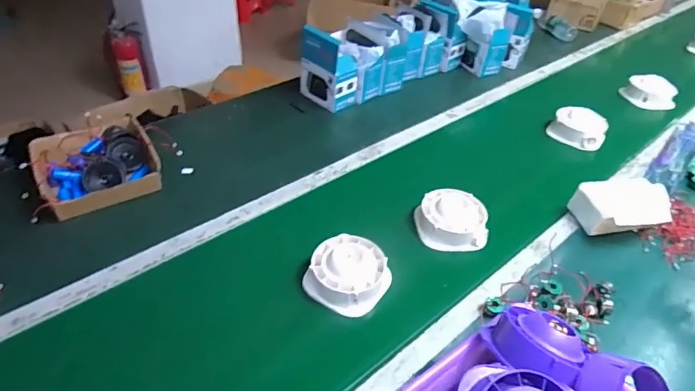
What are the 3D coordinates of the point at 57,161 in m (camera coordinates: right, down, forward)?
(-0.570, -0.067, 0.883)

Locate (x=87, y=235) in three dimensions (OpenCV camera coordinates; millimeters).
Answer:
(-532, 81, 917)

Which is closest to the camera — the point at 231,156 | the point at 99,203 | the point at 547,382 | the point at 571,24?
the point at 547,382

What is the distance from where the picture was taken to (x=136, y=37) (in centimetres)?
205.8

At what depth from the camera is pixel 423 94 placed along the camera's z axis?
54.41 inches

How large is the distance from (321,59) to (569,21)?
120.3 centimetres

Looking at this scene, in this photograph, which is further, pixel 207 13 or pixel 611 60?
pixel 207 13

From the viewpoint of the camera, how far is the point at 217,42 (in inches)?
87.69

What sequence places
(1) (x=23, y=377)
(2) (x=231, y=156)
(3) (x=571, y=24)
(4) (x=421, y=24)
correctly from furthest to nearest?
(3) (x=571, y=24)
(4) (x=421, y=24)
(2) (x=231, y=156)
(1) (x=23, y=377)

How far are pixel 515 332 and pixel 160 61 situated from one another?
6.812 ft

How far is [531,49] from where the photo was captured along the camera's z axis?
1.532m

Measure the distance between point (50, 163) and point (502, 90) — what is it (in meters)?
1.181

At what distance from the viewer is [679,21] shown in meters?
2.043

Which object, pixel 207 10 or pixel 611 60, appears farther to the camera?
pixel 207 10

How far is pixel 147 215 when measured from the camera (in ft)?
3.205

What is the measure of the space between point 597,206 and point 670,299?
0.686 feet

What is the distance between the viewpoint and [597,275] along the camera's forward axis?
91.2 cm

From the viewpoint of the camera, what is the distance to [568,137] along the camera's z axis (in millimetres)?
1179

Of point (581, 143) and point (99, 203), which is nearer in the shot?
point (99, 203)

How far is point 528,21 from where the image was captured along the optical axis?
1.369 metres

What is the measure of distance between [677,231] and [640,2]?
1266 mm

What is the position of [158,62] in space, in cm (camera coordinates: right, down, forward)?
(-90.0, -63.3, 213.6)

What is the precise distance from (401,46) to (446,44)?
21.3 centimetres
